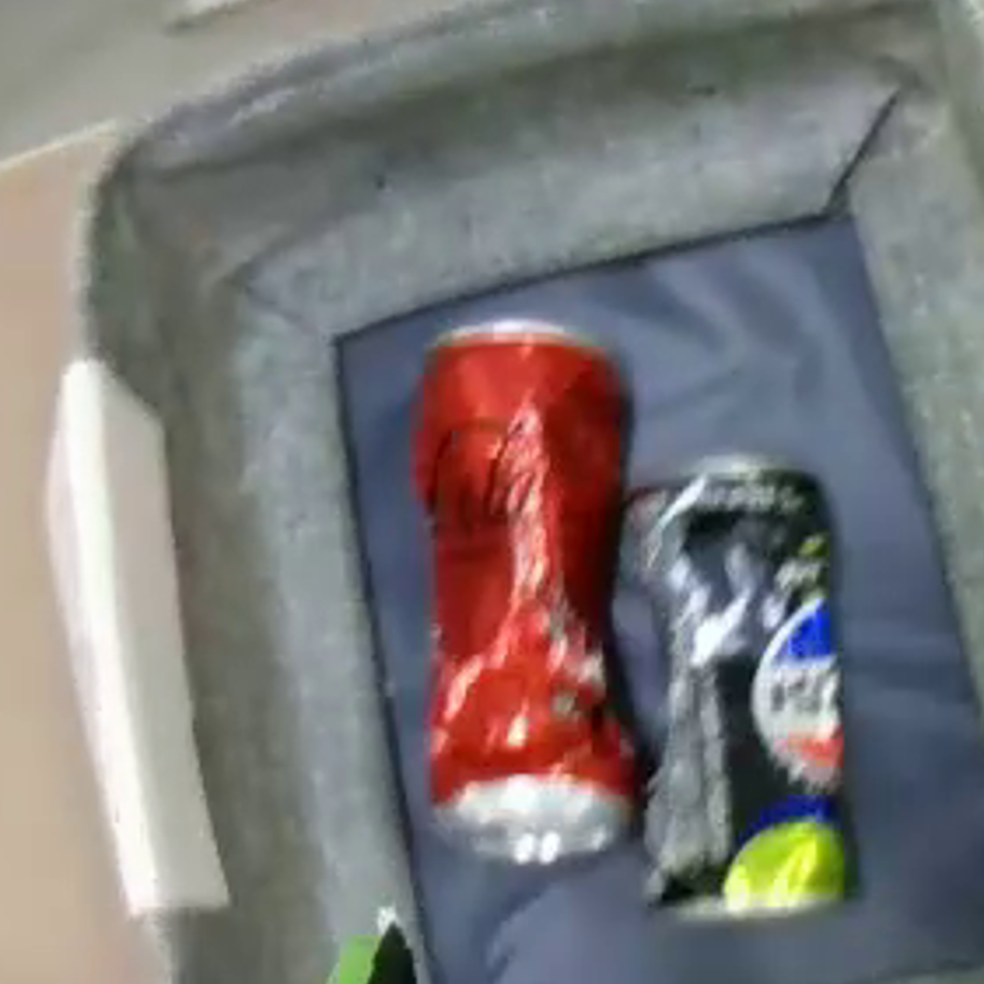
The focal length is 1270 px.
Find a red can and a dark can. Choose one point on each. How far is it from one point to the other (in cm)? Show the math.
Red can: pixel (516, 446), depth ≈ 30.4 cm
Dark can: pixel (726, 541), depth ≈ 29.9 cm
Difference in the image plane ≈ 5.6 cm
Depth difference = 30.4 - 29.9 = 0.5 cm
Total distance = √(difference in the image plane² + depth difference²) = √(5.6² + 0.5²) = 5.6 cm
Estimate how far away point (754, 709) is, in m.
0.294
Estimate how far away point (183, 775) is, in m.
0.270
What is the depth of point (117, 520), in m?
0.265
